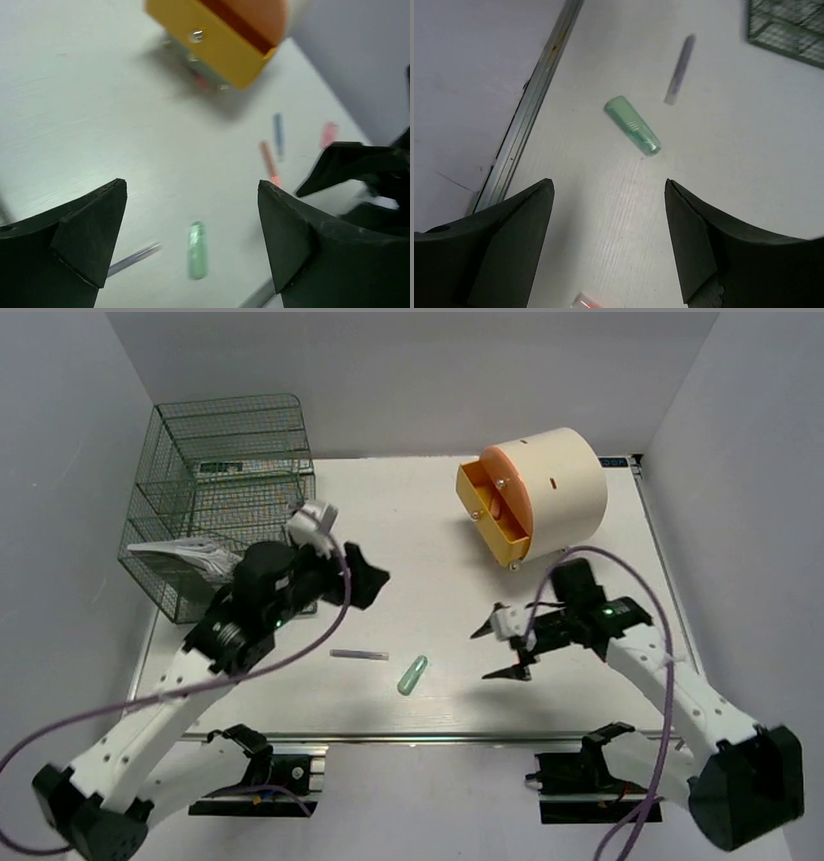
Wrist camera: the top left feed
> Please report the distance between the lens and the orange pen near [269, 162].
51.9 cm.
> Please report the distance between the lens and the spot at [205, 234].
42.0 cm.
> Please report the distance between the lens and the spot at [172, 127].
47.4 cm.
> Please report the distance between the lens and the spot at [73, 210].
9.4 cm.
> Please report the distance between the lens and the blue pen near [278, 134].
55.6 cm.
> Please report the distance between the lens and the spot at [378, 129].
67.9 cm.
